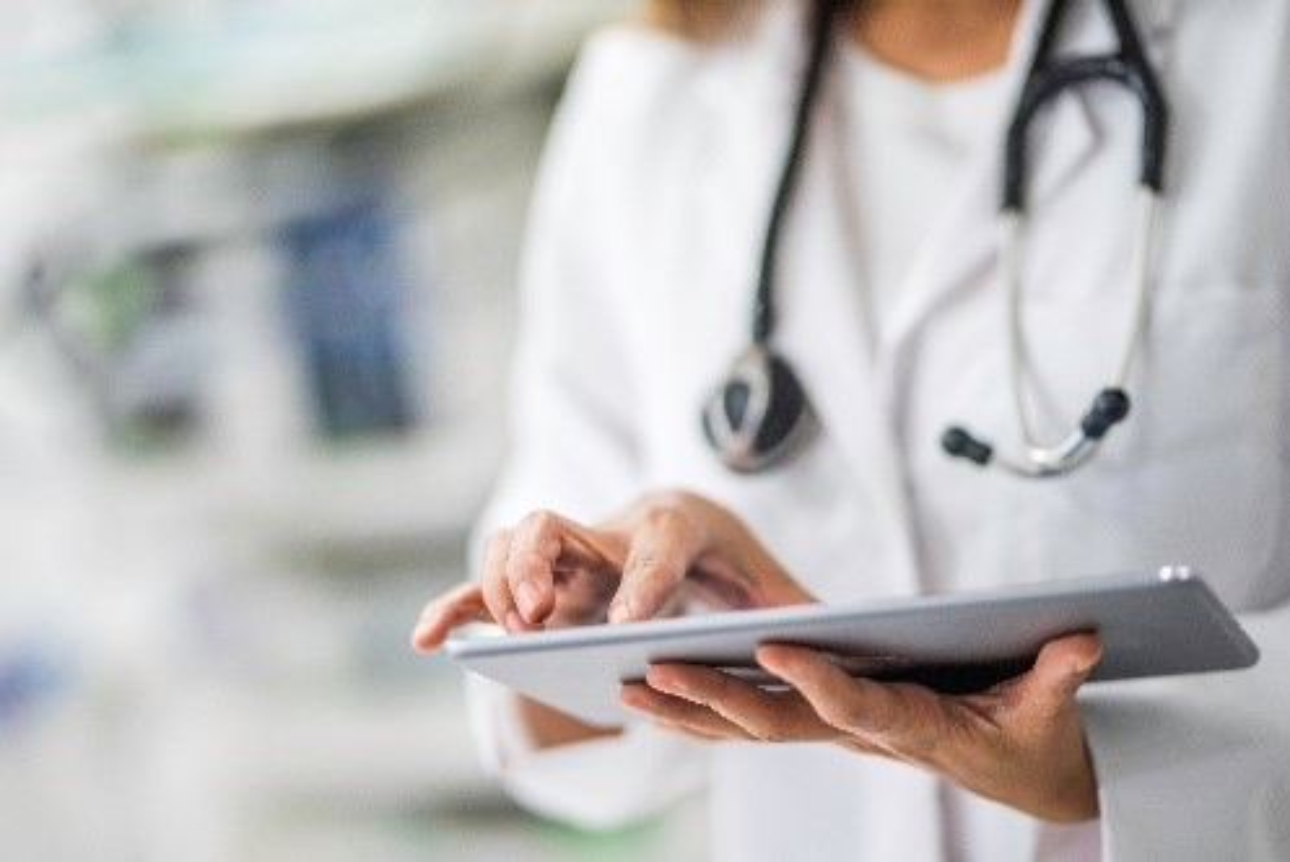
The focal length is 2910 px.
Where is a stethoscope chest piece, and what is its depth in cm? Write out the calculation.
Pixel: (759, 414)
Opposite edges: (746, 471), (772, 351)
Span in pixels = sqrt((772 - 746)**2 + (471 - 351)**2) = 123 px
Actual span ~ 4.6 cm
Distance from the camera = focal length * actual span / span in pixels = 2910 * 4.6 / 123 = 108.8 cm
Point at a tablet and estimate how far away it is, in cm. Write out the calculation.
Pixel: (881, 637)
Opposite edges: (460, 660), (1231, 621)
Span in pixels = sqrt((1231 - 460)**2 + (660 - 621)**2) = 772 px
Actual span ~ 22.2 cm
Distance from the camera = focal length * actual span / span in pixels = 2910 * 22.2 / 772 = 83.7 cm
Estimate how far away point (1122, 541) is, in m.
1.028
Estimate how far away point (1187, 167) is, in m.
1.033
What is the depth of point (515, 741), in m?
1.153
